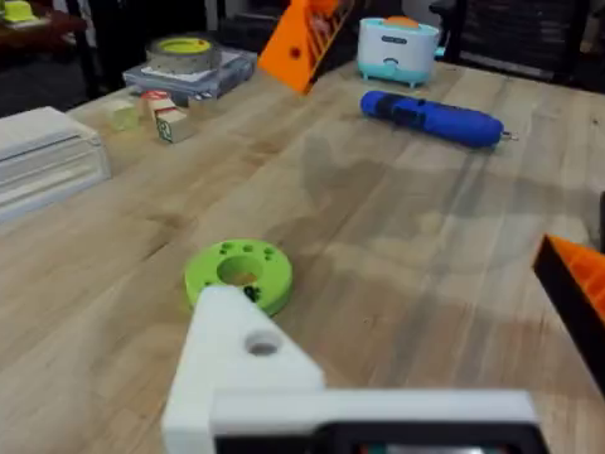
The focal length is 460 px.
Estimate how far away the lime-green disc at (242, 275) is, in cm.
38.2
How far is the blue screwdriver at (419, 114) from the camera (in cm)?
66.7
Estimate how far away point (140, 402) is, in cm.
30.5
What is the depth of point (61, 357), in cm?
32.9
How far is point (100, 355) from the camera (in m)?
0.33
